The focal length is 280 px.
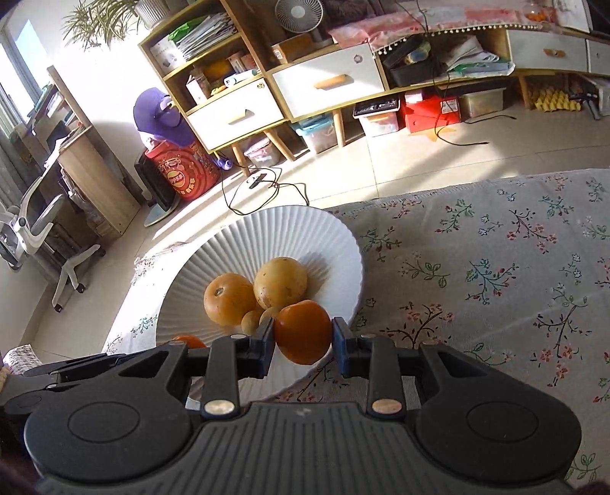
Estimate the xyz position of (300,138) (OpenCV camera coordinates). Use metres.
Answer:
(-0.010, -0.526, 1.170)

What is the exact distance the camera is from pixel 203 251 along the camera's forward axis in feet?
1.013

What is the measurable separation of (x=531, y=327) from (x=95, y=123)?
1.984 meters

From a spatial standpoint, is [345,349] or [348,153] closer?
[345,349]

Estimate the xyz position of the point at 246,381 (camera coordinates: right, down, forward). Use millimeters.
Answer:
(-41, 91, 194)

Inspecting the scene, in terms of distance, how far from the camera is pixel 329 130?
1.047m

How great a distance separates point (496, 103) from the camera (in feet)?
2.668

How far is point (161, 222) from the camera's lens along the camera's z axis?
1352 mm

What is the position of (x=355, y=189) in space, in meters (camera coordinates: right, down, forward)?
(0.168, -0.217, 0.867)

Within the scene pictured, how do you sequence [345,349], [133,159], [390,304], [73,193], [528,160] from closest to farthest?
1. [345,349]
2. [390,304]
3. [528,160]
4. [73,193]
5. [133,159]

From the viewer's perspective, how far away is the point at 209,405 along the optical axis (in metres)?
0.055

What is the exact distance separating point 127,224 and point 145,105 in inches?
35.10

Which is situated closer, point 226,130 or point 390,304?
point 390,304

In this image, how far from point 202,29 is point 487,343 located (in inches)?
43.76

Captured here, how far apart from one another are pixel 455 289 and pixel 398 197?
0.430ft

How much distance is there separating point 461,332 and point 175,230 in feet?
4.140

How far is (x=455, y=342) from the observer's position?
175mm

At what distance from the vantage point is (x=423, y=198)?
275 mm

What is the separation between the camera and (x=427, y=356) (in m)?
0.080

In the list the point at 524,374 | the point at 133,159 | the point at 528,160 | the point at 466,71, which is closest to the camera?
the point at 524,374

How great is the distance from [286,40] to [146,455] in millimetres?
1058

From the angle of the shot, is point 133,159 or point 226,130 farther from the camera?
point 133,159

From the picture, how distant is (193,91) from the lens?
912 mm
